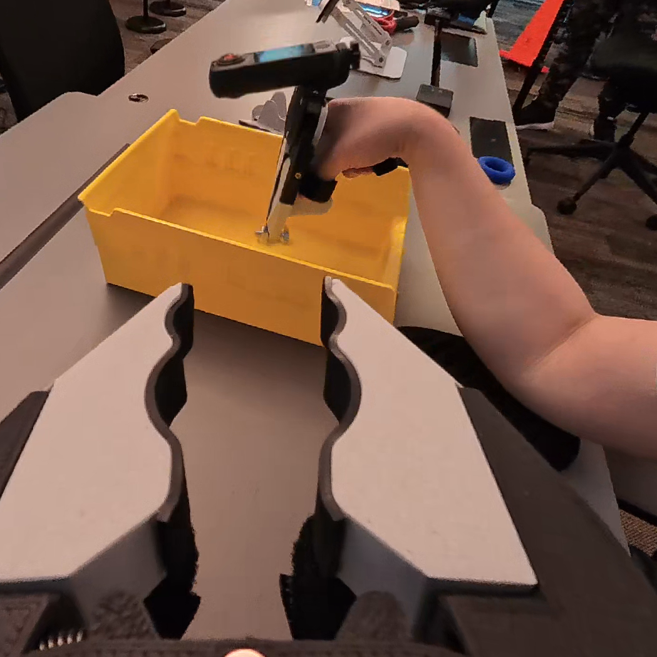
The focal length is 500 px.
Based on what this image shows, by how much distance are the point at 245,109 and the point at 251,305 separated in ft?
1.890

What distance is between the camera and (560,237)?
7.251 ft

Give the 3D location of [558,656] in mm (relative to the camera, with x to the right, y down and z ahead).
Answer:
(24, 36, 60)

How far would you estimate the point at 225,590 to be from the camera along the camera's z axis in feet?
1.053

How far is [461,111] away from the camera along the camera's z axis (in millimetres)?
1105

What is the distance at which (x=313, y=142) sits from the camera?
45.6 cm

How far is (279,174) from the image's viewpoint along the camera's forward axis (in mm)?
519

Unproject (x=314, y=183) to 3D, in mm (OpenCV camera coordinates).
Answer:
(-20, -140, 488)

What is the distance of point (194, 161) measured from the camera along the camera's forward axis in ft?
1.919

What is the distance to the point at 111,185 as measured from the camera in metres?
0.456

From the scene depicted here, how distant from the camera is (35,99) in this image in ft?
2.728

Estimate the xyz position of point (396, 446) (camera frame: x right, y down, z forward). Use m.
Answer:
(0.010, 0.019, 0.084)

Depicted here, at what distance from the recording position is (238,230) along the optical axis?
595 mm
